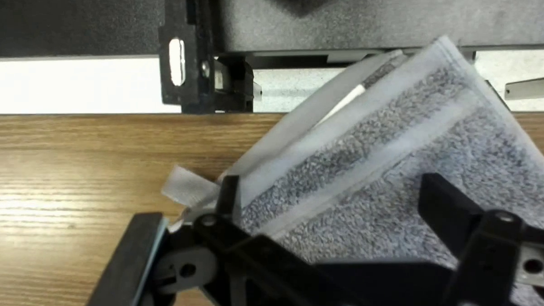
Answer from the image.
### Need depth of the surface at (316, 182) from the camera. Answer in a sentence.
Along the camera's viewing axis, the surface at (316, 182) is 17cm out.

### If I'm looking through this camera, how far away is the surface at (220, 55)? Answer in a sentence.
Seen from the camera, the surface at (220, 55) lies at a depth of 17cm.

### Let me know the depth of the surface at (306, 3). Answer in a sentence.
Along the camera's viewing axis, the surface at (306, 3) is 16cm out.

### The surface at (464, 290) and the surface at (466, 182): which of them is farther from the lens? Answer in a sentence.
Of the surface at (464, 290) and the surface at (466, 182), the more remote from the camera is the surface at (466, 182).

